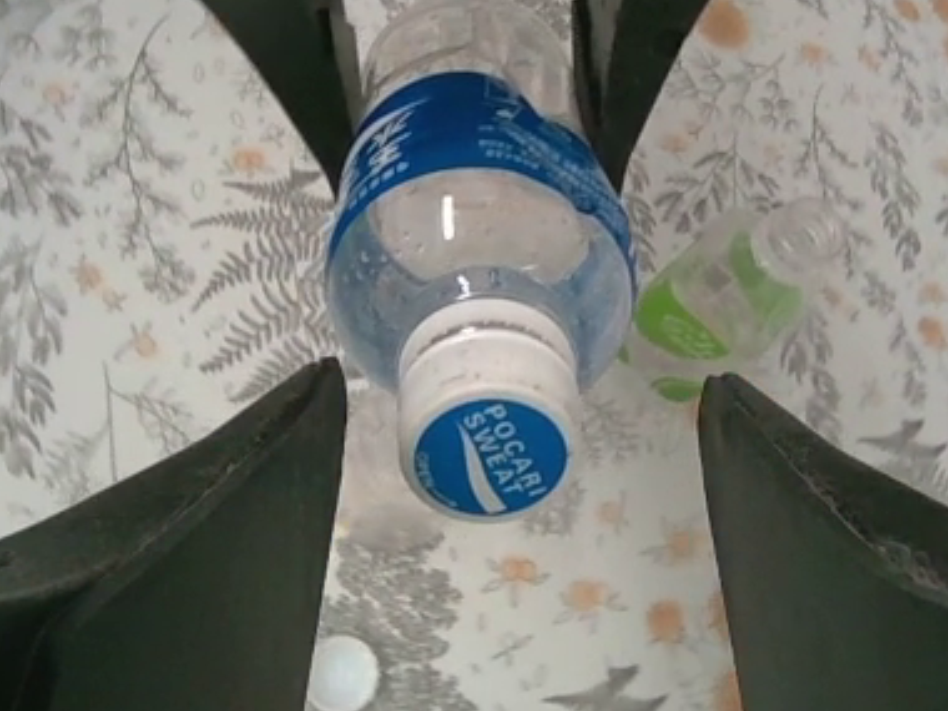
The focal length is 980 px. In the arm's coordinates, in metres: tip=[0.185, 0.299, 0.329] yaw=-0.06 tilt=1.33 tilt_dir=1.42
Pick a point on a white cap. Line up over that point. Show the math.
White cap: pixel (487, 395)
Where the gripper would land: (513, 402)
Error right in the picture: about -0.004 m
Error up in the picture: about 0.001 m
Picture right, in the arm's axes = (cos(yaw), sin(yaw)) = (cos(-0.06), sin(-0.06)) = (0.998, -0.060)
Picture up, in the arm's axes = (-sin(yaw), cos(yaw)) = (0.060, 0.998)
Move = error right * picture right + error up * picture up = -0.004 * (0.998, -0.060) + 0.001 * (0.060, 0.998) = (-0.004, 0.001) m
Goal = tip + move = (0.185, 0.299) + (-0.004, 0.001) = (0.181, 0.300) m
Length of the move = sqrt((-0.004)^2 + 0.001^2) = 0.004 m
Lined up before moving (within 0.02 m)? 0.004 < 0.02, so yes
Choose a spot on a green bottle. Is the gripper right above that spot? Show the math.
Green bottle: pixel (732, 295)
Where the gripper would land: (513, 402)
Error right in the picture: about 0.160 m
Error up in the picture: about 0.123 m
Picture right, in the arm's axes = (cos(yaw), sin(yaw)) = (cos(-0.06), sin(-0.06)) = (0.998, -0.060)
Picture up, in the arm's axes = (-sin(yaw), cos(yaw)) = (0.060, 0.998)
Move = error right * picture right + error up * picture up = 0.160 * (0.998, -0.060) + 0.123 * (0.060, 0.998) = (0.167, 0.113) m
Goal = tip + move = (0.185, 0.299) + (0.167, 0.113) = (0.352, 0.412) m
Length of the move = sqrt(0.167^2 + 0.113^2) = 0.202 m
Lined up (within 0.02 m)? 0.202 >= 0.02, so no
